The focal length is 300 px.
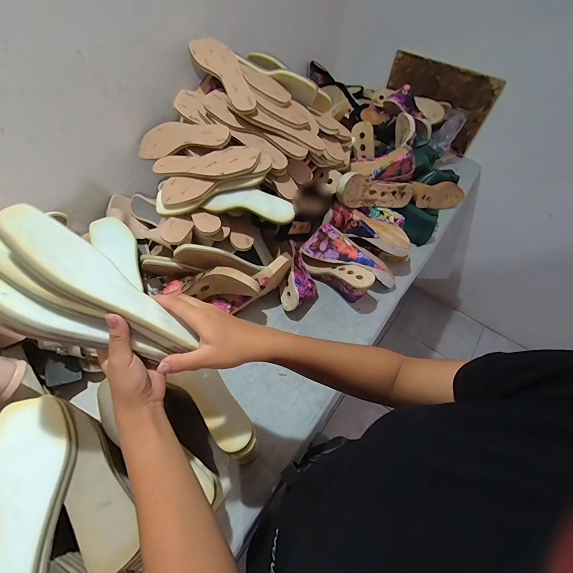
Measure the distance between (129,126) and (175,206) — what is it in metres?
0.264

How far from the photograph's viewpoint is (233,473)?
1.643 ft

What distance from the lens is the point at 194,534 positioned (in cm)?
27.7

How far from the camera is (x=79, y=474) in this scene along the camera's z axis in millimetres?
367

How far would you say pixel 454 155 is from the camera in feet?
3.766

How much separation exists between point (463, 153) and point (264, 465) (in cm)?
125.9

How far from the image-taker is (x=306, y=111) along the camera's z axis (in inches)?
28.17

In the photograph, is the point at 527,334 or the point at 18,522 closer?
the point at 18,522

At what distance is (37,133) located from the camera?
57.5cm

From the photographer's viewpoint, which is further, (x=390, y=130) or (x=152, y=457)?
(x=390, y=130)

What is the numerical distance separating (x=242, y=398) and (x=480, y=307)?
58.43 inches

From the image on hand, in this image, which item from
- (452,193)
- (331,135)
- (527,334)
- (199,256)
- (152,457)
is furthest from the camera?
(527,334)

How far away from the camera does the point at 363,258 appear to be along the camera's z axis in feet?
2.318

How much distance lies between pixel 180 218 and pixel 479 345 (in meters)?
1.622

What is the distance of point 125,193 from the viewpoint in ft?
2.532

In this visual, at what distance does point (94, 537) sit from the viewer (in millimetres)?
330

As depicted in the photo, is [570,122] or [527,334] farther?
[527,334]

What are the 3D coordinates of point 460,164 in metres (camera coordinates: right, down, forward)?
(0.704, -0.492, 1.208)

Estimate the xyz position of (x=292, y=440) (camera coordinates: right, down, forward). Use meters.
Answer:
(0.010, 0.285, 0.552)

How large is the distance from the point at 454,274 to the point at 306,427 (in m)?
1.225

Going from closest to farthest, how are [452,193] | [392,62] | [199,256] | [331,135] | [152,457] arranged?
[152,457]
[199,256]
[331,135]
[452,193]
[392,62]

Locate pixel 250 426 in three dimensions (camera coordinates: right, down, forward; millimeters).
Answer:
(-49, 193, 411)

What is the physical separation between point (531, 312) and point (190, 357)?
5.763 ft
